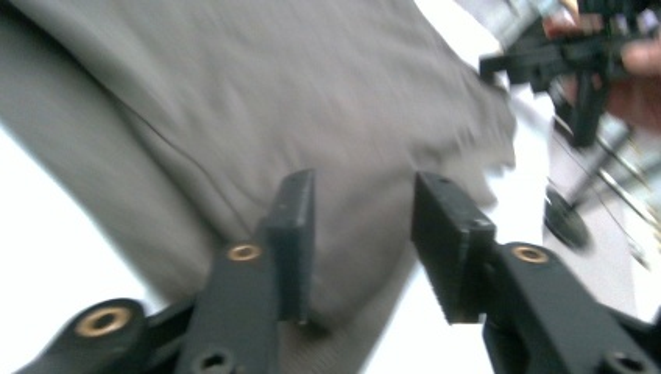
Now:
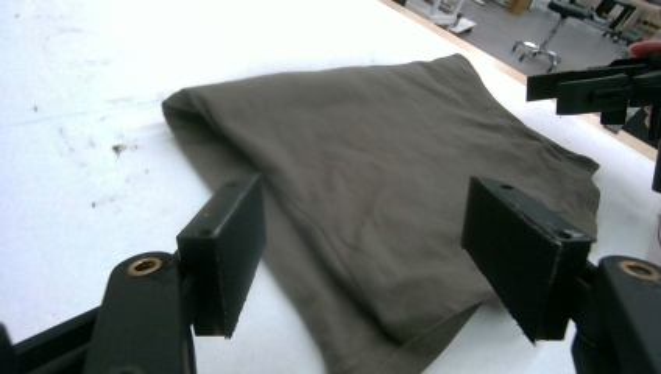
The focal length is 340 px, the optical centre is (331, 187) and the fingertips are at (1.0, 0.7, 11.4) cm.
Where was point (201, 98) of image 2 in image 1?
out of view
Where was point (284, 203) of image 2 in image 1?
[140, 129]
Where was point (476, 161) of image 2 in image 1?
[401, 80]
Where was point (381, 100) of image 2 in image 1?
out of view
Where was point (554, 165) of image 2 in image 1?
[477, 95]
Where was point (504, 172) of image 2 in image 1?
[429, 95]
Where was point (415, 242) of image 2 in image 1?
[341, 184]
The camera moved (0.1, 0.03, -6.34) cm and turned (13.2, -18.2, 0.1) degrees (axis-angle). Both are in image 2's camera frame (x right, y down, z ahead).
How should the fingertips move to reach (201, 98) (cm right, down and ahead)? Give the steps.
Same point in image 1: out of view, so can't triangulate
Depth by eye: about 20.0 cm
Right of the camera = (x - centre x) * depth / focal length = (201 - 331) * 20.0 / 340 = -7.6 cm
Down from the camera = (y - centre y) * depth / focal length = (98 - 187) * 20.0 / 340 = -5.2 cm
From the fingertips = (right, down, depth) - fingertips = (-7.6, -5.2, 20.0) - (1.0, 0.7, 11.4) = (-8.6, -5.9, 8.6) cm
Between the fingers? no
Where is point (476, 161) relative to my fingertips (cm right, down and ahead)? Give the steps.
Same point in image 1: (401, 80)
Lens distortion: small
Corrected for the turn = (401, 80) rotated by (-13.2, 18.2, -0.1) degrees = (520, 154)
Shift in x = 520 - 476 = 44 px
Pixels from centre = 520 - 331 = 189 px
Depth = (focal length * move right - pixels from centre * move ahead) / shift = (340 * 0.1 - 189 * (-6.34)) / 44 = (34 - (-1198.26)) / 44 = 1232.26 / 44 = 28.0 cm
Right of the camera = (x - centre x) * depth / focal length = (476 - 331) * 28.0 / 340 = 11.9 cm
Down from the camera = (y - centre y) * depth / focal length = (161 - 187) * 28.0 / 340 = -2.1 cm
From the fingertips = (right, down, depth) - fingertips = (11.9, -2.1, 28.0) - (1.0, 0.7, 11.4) = (10.9, -2.8, 16.6) cm
Between the fingers? no
